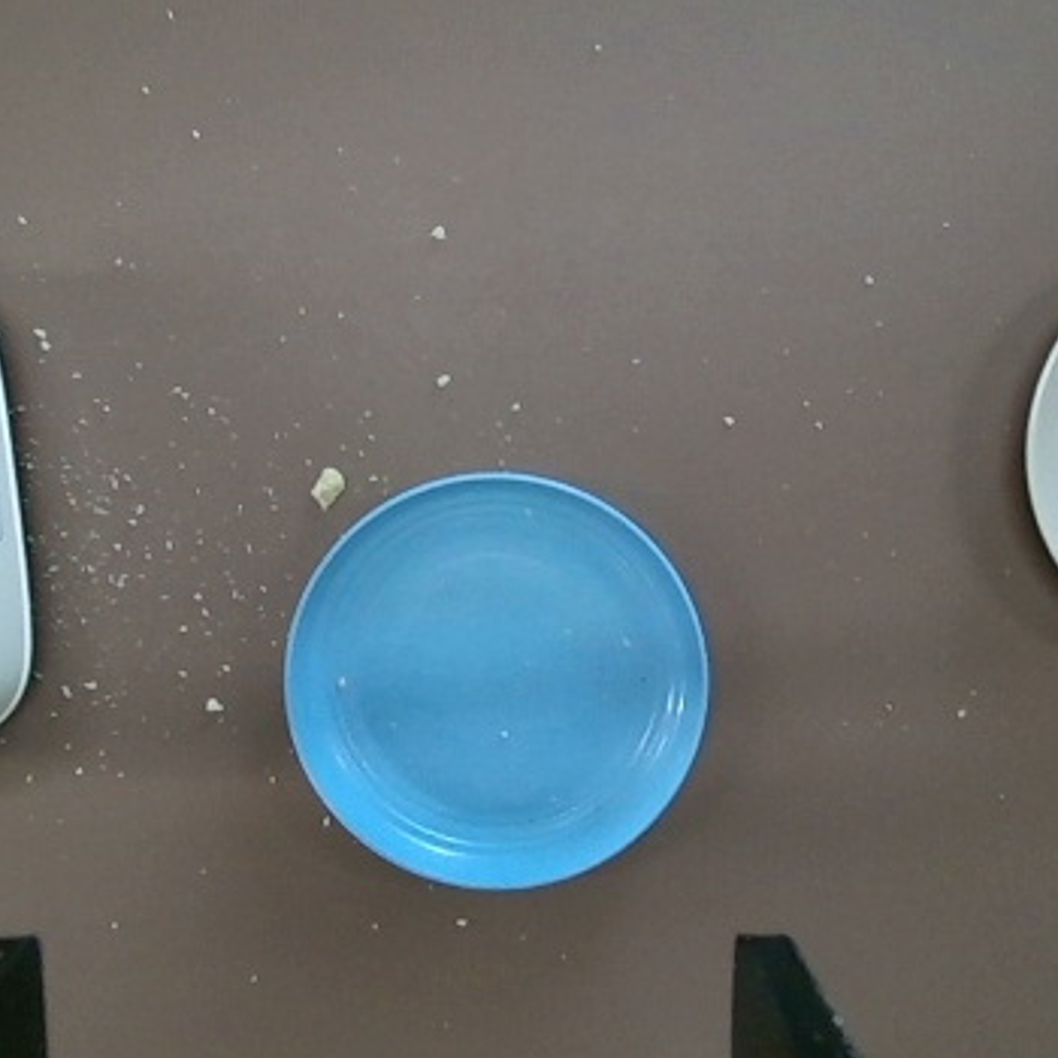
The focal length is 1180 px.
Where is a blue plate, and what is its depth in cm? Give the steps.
Pixel: (494, 684)
Edges: (285, 681), (705, 681)
Apparent size = 705 - 285 = 420 px
Physical size ≈ 19.7 cm
Distance from the camera = focal length · physical size / apparent size = 1180 · 19.7 / 420 = 55.3 cm
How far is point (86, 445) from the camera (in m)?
0.567
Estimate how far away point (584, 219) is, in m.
0.550
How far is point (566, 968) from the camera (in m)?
0.581
